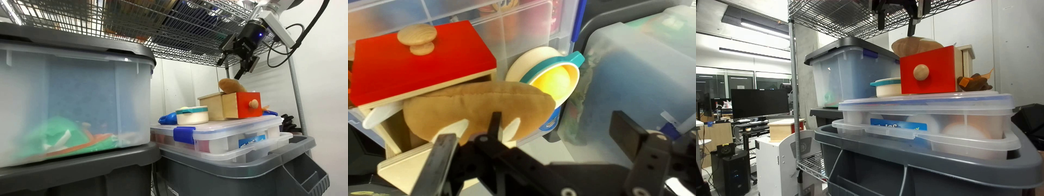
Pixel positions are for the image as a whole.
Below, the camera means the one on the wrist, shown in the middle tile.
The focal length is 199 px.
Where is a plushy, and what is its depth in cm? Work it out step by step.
Position in the image: (478, 104)
Edge pixels: (404, 118), (555, 106)
Size in the image = √((555 - 404)² + (118 - 106)²) = 151 px
Physical size ≈ 12.9 cm
Depth = focal length × physical size / size in the image = 199 × 12.9 / 151 = 17.0 cm
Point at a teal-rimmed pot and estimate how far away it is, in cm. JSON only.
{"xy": [535, 65], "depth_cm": 30.8}
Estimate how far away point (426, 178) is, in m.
0.082
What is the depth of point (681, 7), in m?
0.524
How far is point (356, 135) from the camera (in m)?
0.389
